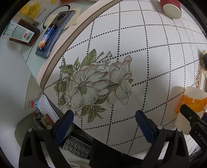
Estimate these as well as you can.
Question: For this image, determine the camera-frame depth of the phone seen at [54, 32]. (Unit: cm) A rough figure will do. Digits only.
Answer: 14

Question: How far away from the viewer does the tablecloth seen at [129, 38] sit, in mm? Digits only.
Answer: 129

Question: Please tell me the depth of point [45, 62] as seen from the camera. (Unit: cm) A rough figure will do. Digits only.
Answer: 15

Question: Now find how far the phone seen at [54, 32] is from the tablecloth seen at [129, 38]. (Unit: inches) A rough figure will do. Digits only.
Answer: 7

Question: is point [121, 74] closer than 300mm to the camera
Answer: yes

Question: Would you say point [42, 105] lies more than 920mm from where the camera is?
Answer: no

